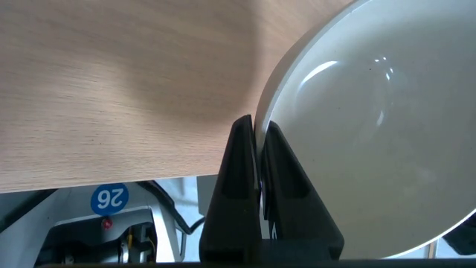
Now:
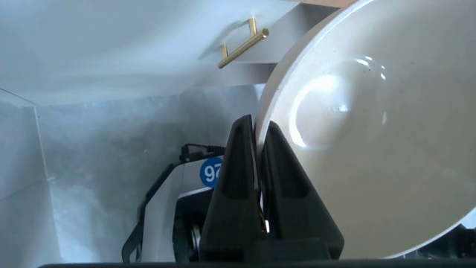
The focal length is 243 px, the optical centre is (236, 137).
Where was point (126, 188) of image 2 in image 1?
out of view
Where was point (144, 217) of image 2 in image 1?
out of view
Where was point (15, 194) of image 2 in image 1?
out of view
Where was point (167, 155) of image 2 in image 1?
hidden
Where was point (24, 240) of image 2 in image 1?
out of view
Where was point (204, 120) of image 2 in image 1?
hidden
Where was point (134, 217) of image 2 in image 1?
out of view
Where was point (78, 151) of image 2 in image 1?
out of view
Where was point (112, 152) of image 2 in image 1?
out of view
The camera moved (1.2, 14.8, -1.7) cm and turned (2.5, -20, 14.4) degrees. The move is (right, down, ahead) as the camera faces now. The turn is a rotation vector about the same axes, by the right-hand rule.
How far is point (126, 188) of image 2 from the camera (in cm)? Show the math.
Match in image 1: out of view, so can't triangulate
Depth ~ 86.1 cm
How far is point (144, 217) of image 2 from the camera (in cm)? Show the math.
Match in image 1: out of view, so can't triangulate
Depth ~ 68.1 cm
